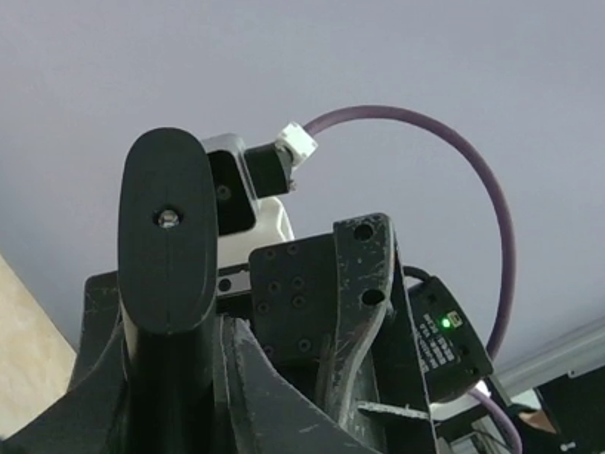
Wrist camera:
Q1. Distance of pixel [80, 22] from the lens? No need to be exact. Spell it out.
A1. Seventy centimetres.

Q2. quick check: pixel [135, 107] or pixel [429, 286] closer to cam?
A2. Pixel [429, 286].

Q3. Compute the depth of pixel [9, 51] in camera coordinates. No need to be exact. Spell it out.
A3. Seventy centimetres.

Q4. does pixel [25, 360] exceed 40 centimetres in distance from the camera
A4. Yes.

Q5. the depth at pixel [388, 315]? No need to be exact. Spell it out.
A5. Twenty-four centimetres.

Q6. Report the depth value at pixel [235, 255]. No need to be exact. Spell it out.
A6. Twenty-nine centimetres.

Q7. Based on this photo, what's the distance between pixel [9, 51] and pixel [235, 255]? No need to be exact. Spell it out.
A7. Fifty-six centimetres.

